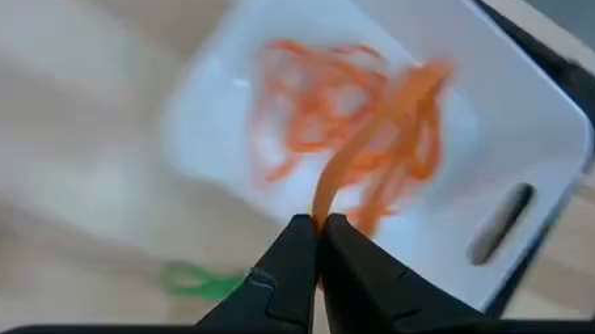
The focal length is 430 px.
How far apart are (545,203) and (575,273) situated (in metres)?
0.154

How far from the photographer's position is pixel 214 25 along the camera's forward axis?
24.7 cm

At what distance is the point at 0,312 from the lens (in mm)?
247

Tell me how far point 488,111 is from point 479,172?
1.56 inches

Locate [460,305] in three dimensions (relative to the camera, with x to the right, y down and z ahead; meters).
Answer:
(0.025, 0.021, 0.065)

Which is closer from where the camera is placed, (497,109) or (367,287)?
(367,287)

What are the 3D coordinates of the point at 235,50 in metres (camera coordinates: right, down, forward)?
(-0.037, -0.069, 0.252)

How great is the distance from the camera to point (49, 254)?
0.815 feet

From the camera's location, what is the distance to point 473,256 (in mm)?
259

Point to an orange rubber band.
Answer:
(384, 122)

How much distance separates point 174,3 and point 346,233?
199mm

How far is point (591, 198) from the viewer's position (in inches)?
13.62

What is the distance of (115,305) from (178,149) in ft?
0.351

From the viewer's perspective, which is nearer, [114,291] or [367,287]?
[367,287]

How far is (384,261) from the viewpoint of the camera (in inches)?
3.11

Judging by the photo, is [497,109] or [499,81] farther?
[497,109]

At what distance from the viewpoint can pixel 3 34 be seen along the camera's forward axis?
221 millimetres

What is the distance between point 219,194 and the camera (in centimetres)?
26.8
